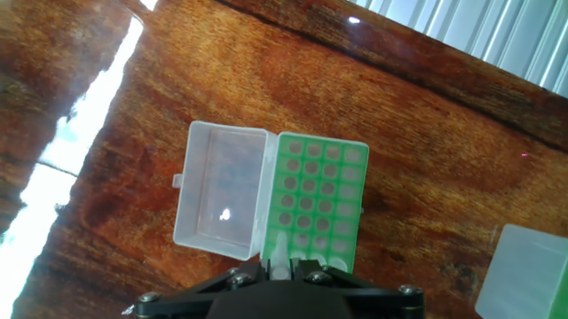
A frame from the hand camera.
- With the spot at x=324, y=141 as zero, what's the depth of the spot at x=403, y=178? No need to be exact. Say it as you would aloud.
- Fourteen centimetres
- What is the depth value of the spot at x=402, y=238? No need to be exact. Say it as you would aloud.
- Fifty-one centimetres
- The spot at x=487, y=48 — depth? No need to be exact. Say it as you would aloud.
- Fifty-one centimetres
- Camera-to-spot at x=358, y=101 range? No need to be exact. Say it as you would aloud.
- Fifty-one centimetres
